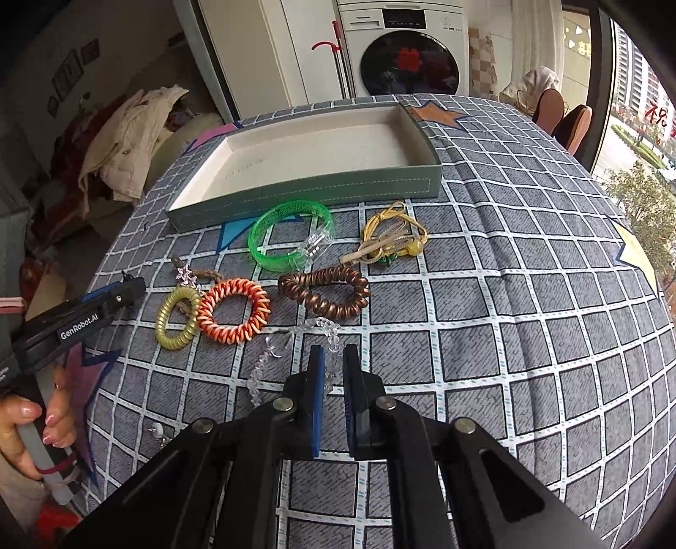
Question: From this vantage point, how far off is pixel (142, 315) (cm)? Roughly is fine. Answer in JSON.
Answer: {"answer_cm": 21}

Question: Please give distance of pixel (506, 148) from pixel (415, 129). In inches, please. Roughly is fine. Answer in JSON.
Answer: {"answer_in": 6}

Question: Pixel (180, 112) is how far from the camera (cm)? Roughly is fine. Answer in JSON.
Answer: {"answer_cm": 89}

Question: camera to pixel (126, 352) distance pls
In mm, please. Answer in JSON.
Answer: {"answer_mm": 186}

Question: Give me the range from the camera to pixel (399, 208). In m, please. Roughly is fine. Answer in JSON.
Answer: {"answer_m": 0.22}

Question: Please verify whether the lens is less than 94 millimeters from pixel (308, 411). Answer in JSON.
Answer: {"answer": true}

